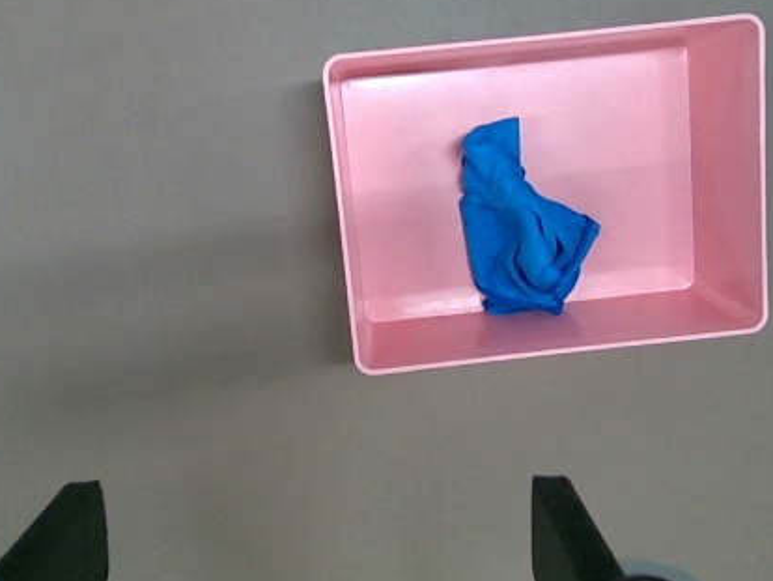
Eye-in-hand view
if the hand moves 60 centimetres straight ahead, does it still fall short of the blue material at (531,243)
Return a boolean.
False
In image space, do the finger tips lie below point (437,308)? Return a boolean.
True
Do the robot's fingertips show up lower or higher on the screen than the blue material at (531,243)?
Lower
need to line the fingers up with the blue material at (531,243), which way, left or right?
Right
